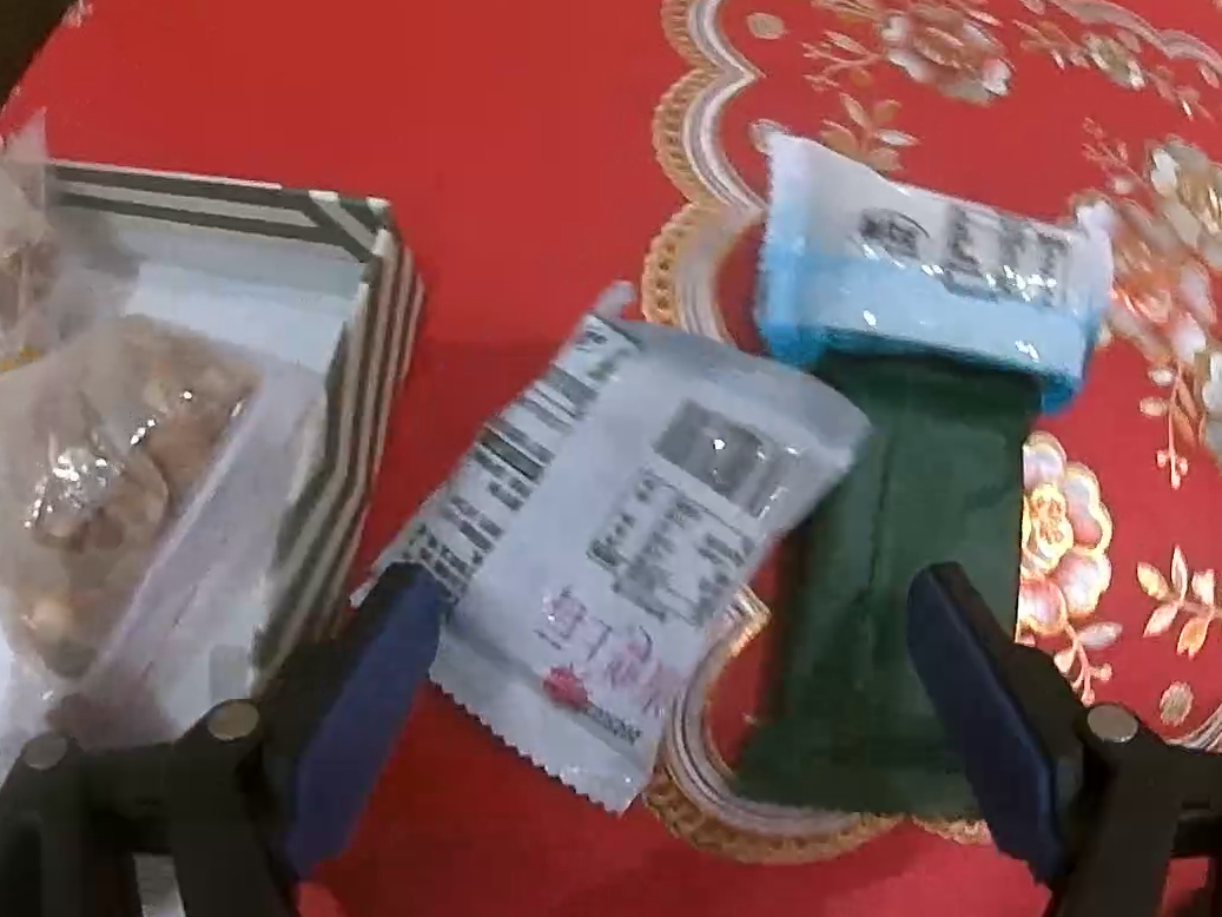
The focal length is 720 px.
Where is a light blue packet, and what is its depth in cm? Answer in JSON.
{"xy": [866, 262], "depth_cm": 13.3}
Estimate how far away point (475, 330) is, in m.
0.147
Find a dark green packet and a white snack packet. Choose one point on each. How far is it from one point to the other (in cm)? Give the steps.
Dark green packet: at (846, 734), depth ≈ 11.7 cm
White snack packet: at (592, 543), depth ≈ 11.5 cm
Gap across the image ≈ 5.8 cm
Depth gap = 11.7 - 11.5 = 0.2 cm
Total distance = sqrt(gap across the image^2 + depth gap^2) = sqrt(5.8^2 + 0.2^2) = 5.8 cm
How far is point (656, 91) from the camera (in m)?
0.177
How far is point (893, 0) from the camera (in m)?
0.205
